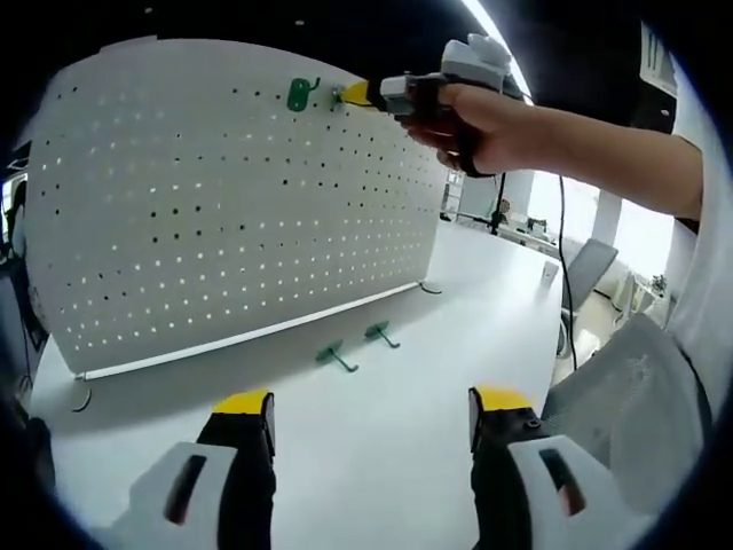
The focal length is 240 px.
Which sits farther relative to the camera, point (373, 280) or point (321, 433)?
point (373, 280)

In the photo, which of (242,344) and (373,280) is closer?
(242,344)

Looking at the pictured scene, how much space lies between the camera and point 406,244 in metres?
0.48

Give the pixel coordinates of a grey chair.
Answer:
(624, 401)

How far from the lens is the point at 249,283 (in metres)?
0.27

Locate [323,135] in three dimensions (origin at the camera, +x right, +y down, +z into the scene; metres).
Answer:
(-0.058, -0.181, 0.263)

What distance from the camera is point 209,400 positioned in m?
0.19

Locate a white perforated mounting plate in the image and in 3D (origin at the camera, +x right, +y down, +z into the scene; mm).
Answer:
(229, 195), at (-149, -90, 217)

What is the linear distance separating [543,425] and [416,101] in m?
0.26

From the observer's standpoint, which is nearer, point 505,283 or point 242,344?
point 242,344

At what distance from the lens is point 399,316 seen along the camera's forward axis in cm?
42.2

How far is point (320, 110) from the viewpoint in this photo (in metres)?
0.24

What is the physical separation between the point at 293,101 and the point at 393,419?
370mm

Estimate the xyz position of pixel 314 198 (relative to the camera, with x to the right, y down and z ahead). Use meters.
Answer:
(-0.071, -0.104, 0.295)

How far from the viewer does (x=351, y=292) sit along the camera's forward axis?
41.6 centimetres

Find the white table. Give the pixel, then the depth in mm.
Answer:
[378, 447], 189 mm

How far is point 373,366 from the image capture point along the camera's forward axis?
29.8 cm

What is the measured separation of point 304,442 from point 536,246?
397.4 centimetres

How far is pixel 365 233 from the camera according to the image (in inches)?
15.17

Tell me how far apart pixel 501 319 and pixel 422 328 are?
20.7 cm
